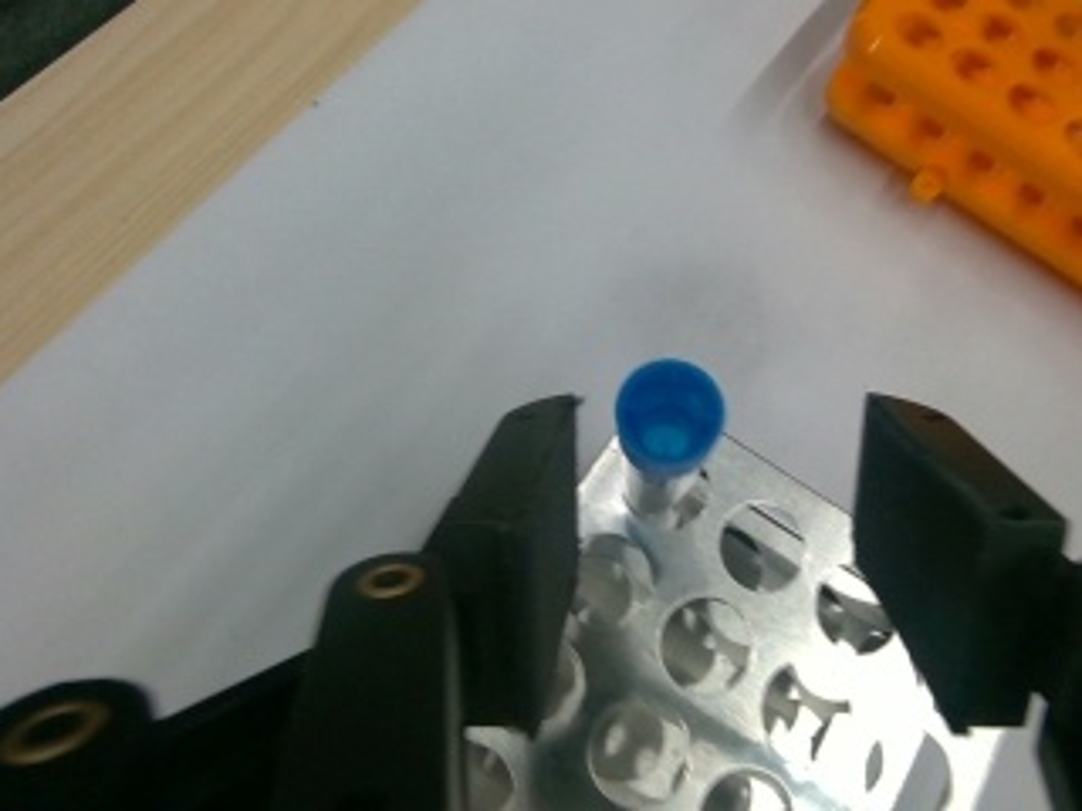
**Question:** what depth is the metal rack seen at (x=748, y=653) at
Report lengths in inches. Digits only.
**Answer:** 5.7

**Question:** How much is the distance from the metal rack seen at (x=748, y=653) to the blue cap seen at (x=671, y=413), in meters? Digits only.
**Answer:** 0.063

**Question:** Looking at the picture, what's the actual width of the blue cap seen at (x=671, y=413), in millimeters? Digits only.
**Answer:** 16

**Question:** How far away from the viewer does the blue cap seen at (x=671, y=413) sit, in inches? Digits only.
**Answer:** 4.3

